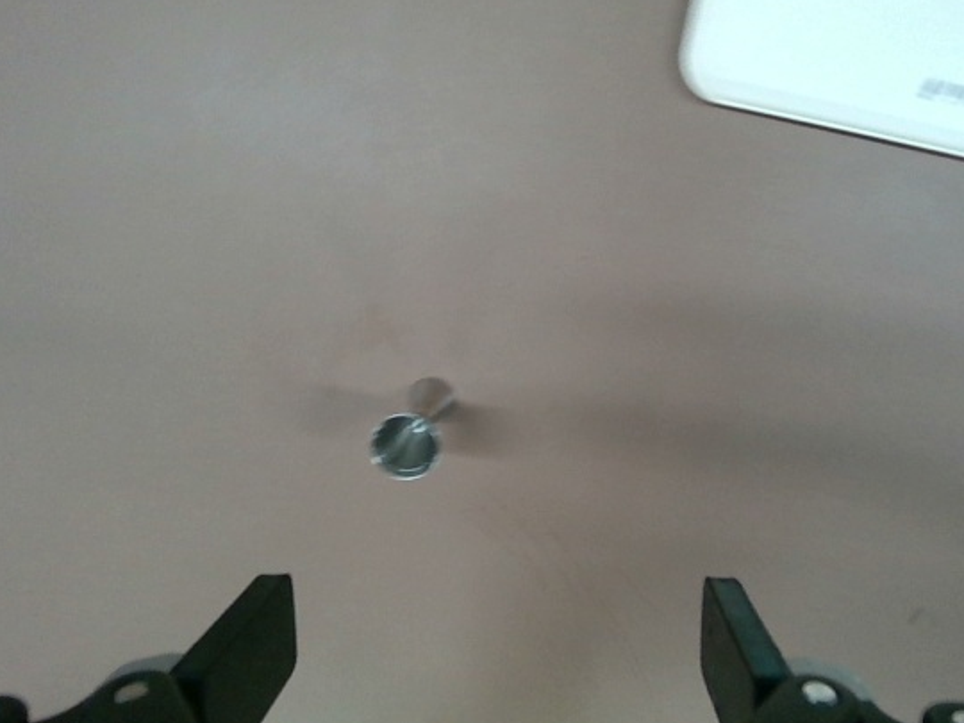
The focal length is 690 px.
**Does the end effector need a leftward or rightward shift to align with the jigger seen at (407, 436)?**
left

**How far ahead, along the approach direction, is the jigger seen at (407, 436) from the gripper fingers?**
0.324 metres

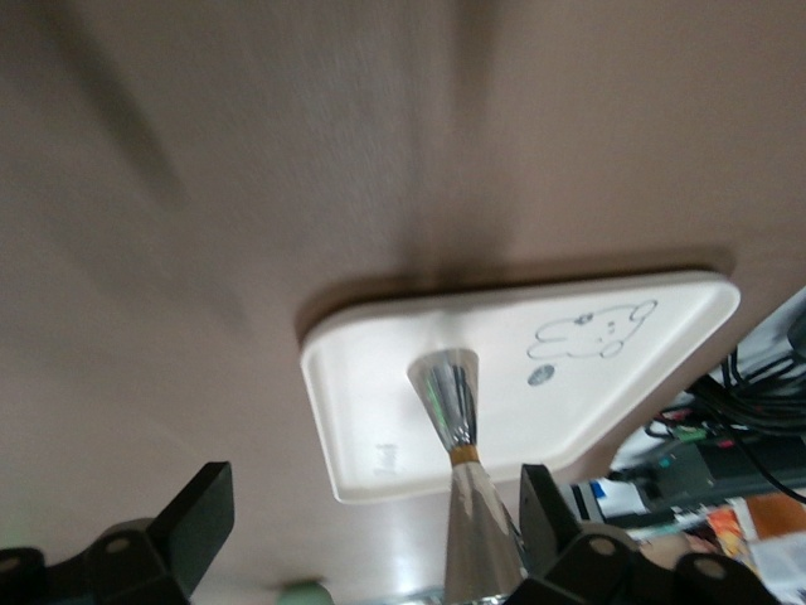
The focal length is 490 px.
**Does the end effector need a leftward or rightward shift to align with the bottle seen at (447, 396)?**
right

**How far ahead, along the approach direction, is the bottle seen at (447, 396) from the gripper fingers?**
0.092 metres

